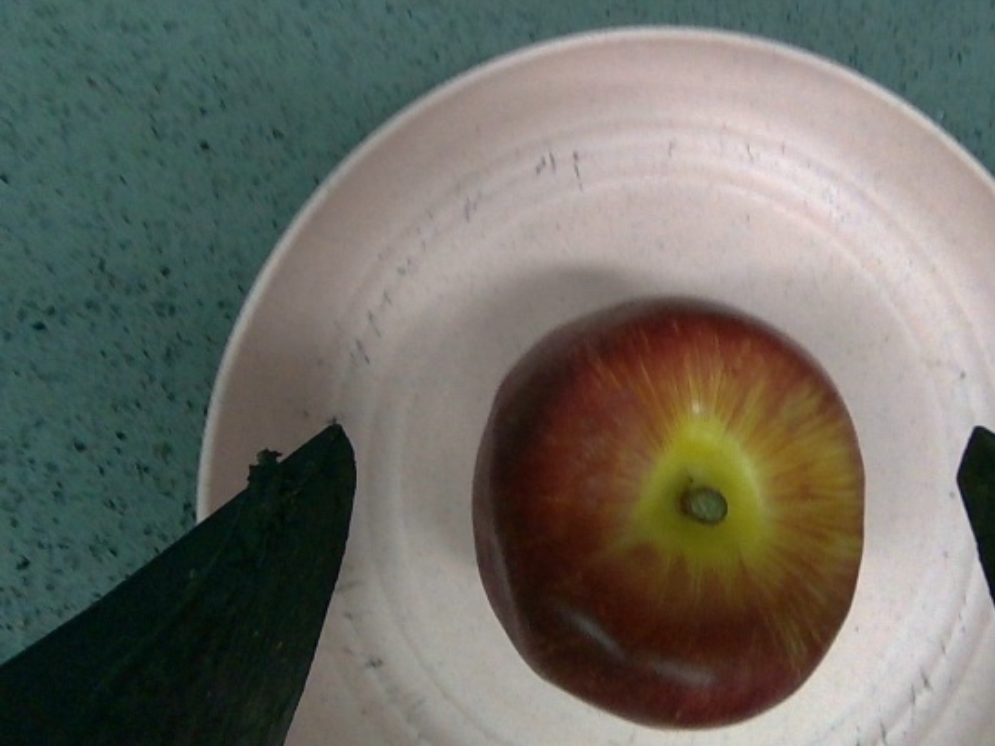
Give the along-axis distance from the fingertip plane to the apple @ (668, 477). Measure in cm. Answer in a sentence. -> The remaining forward travel before the fingers are even with the apple @ (668, 477) is 1.2 cm.
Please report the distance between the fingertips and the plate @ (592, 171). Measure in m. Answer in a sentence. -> The plate @ (592, 171) is located 0.111 m from the end effector's fingertips.
